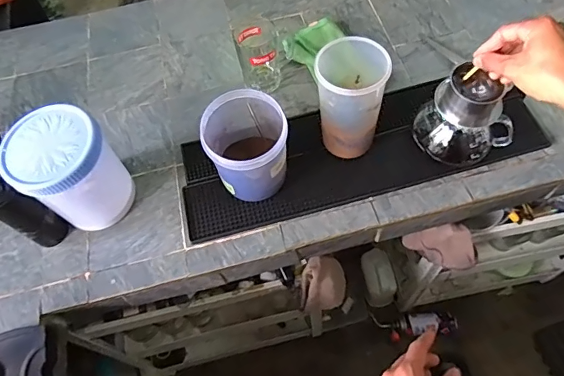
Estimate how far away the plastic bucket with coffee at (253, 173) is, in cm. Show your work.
Opposite edges: (245, 88), (245, 202)
True size: about 16.9 cm
Apparent size = 202 - 88 = 114 px
Focal length: about 440 px
Depth = focal length * true size / apparent size = 440 * 16.9 / 114 = 65.2 cm
